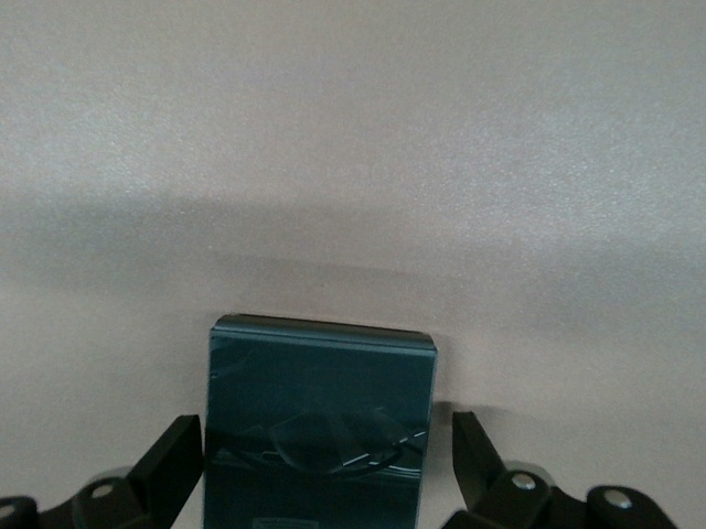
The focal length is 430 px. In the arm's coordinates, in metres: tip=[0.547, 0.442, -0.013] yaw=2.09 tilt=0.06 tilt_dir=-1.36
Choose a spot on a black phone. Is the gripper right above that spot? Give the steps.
Black phone: pixel (318, 431)
Where the gripper would land: (327, 421)
Error right in the image ≈ 0.001 m
Error up in the image ≈ 0.011 m (as if seen from straight overhead; perspective puts the point's pixel below the landing spot)
Image right, in the arm's axes = (cos(yaw), sin(yaw)) = (cos(2.09), sin(2.09)) = (-0.496, 0.868)
Image up, in the arm's axes = (-sin(yaw), cos(yaw)) = (-0.868, -0.496)
Move = error right · image right + error up · image up = 0.001 · (-0.496, 0.868) + 0.011 · (-0.868, -0.496) = (-0.010, -0.005) m
Goal = tip + move = (0.547, 0.442) + (-0.010, -0.005) = (0.537, 0.437) m
Distance to move = √((-0.010)² + (-0.005)²) = 0.011 m
Lined up (within 0.02 m)? 0.011 < 0.02, so yes
